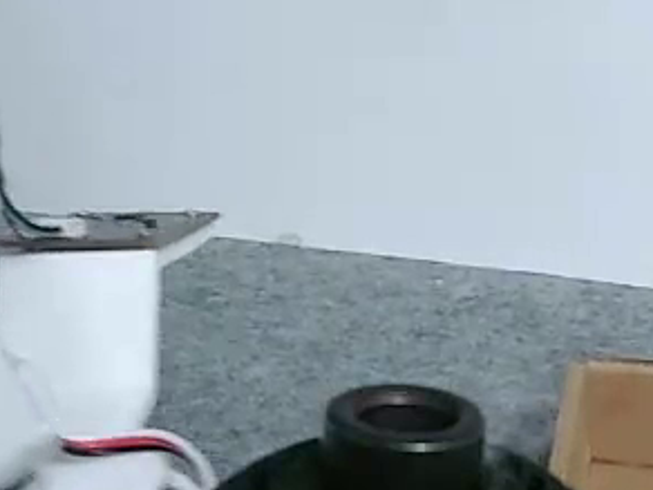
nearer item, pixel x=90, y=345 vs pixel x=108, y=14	Pixel x=90, y=345.
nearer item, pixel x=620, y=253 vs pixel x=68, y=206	Pixel x=620, y=253.
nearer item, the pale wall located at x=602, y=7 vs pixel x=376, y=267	The pale wall located at x=602, y=7.
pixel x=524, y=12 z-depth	0.418 metres.
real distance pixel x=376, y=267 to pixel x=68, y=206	0.163 metres.
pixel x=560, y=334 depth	0.417 metres.
